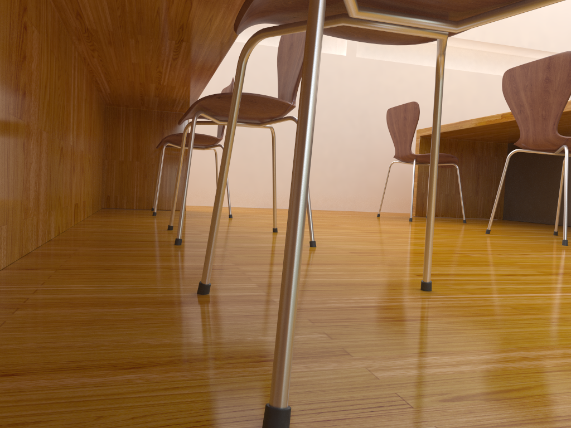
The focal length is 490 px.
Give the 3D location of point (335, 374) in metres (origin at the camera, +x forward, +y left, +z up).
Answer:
(0.42, -0.04, -0.13)

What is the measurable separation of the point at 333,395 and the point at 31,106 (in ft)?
2.90

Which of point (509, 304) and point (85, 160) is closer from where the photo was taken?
point (509, 304)

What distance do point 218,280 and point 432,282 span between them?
0.38 m

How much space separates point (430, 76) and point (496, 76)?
0.64 meters

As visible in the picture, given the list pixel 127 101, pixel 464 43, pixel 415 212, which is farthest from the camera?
pixel 464 43

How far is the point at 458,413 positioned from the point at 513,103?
196cm

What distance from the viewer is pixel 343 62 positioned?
3838 millimetres

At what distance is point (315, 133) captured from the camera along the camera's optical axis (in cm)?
381

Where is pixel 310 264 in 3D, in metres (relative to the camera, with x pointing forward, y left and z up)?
(1.02, -0.05, -0.10)

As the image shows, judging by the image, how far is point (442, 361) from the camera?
18.1 inches

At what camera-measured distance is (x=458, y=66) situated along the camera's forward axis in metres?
4.37

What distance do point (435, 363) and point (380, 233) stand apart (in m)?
1.44

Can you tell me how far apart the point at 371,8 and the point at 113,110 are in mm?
2432

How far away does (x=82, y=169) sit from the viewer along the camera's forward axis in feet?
5.90

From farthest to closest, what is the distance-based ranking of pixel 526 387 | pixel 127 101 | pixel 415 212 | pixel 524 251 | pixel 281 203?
pixel 281 203
pixel 415 212
pixel 127 101
pixel 524 251
pixel 526 387

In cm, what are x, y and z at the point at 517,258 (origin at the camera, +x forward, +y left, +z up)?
(130, -61, -12)

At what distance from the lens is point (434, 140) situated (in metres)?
0.74

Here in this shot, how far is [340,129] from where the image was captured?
3.87 m

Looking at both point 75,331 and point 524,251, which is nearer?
point 75,331

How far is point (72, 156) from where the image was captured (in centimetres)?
154

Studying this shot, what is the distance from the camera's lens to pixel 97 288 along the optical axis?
0.70 meters

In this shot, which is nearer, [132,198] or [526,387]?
[526,387]
